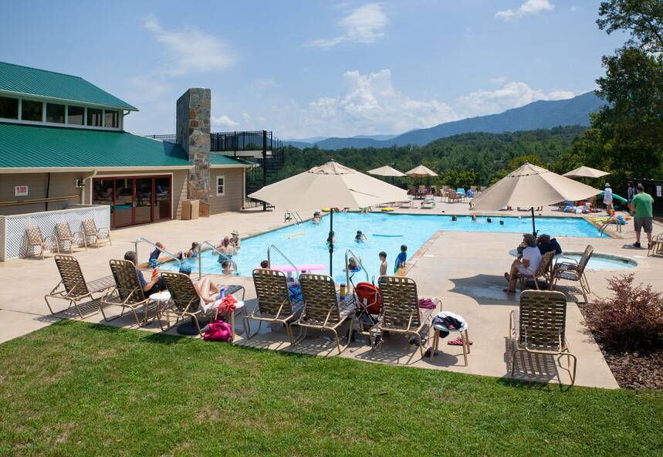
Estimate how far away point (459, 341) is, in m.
6.848
